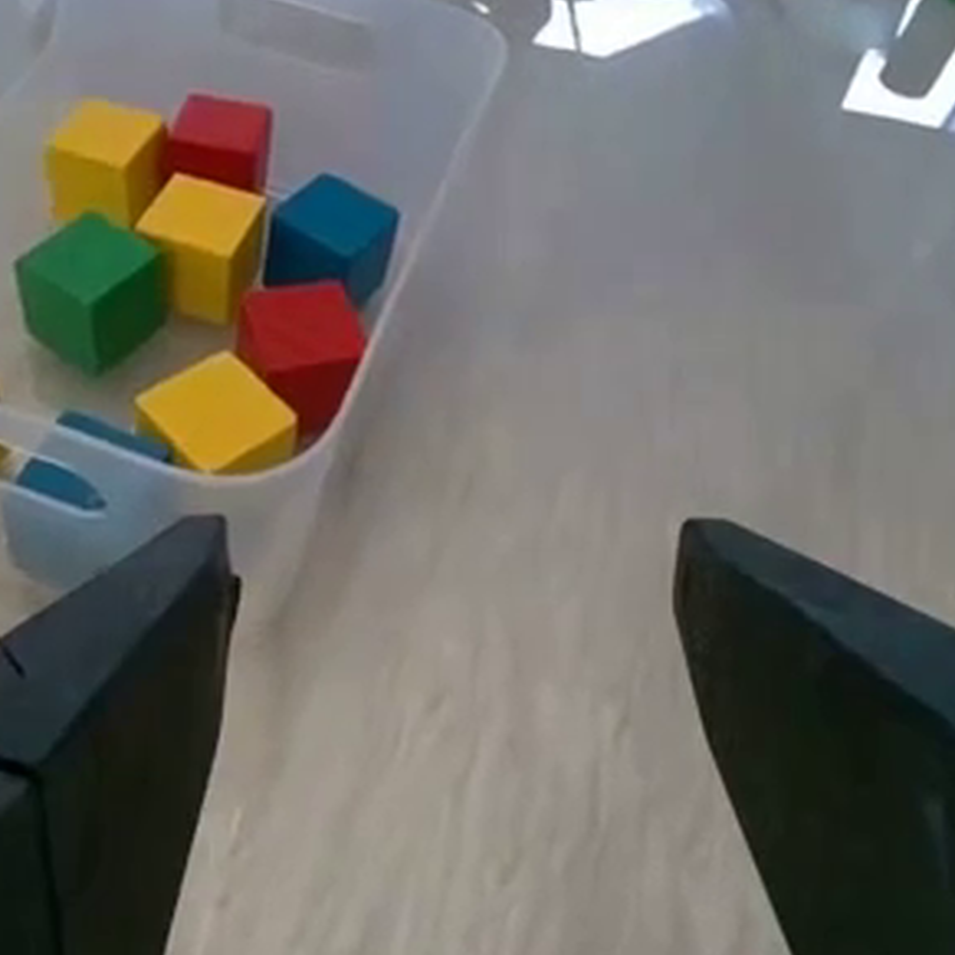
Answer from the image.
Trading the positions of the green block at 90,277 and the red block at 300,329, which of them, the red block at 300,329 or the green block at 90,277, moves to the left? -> the red block
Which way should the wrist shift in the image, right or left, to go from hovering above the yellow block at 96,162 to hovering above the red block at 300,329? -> right
